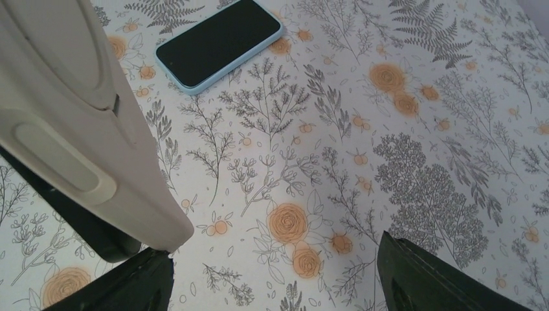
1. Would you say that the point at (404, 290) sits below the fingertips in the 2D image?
yes
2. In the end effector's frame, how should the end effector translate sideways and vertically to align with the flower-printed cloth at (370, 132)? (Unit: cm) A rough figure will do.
10 centimeters right, 4 centimeters down
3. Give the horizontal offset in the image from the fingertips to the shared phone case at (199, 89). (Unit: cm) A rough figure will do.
9 centimeters left
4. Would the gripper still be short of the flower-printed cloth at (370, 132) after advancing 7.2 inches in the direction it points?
yes
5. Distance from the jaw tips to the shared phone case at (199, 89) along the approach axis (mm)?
239 millimeters
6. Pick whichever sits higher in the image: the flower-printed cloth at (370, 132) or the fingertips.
the flower-printed cloth at (370, 132)
